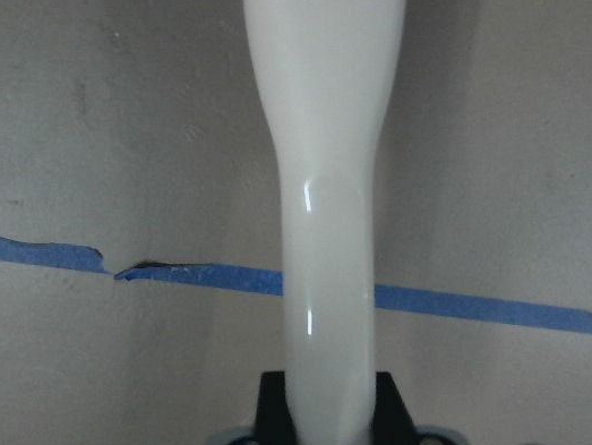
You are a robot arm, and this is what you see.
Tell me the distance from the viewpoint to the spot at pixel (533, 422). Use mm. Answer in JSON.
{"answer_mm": 221}

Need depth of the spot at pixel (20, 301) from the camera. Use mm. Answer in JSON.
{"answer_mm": 199}

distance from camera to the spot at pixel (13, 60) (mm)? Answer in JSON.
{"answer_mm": 169}

